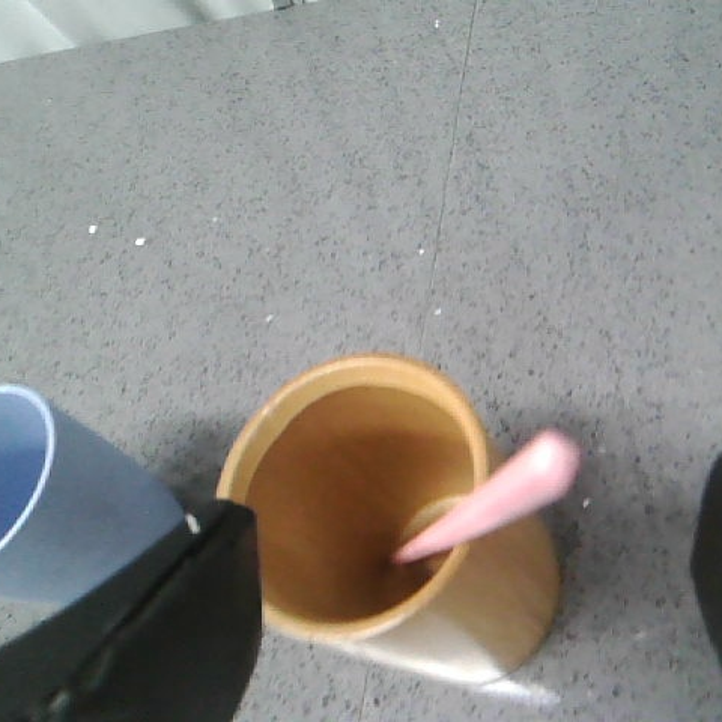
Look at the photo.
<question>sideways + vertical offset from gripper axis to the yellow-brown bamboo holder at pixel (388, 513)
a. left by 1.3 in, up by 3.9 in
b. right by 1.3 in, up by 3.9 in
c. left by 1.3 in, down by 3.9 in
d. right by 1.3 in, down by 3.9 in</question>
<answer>c</answer>
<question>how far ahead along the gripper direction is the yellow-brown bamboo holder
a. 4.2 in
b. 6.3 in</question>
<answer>b</answer>
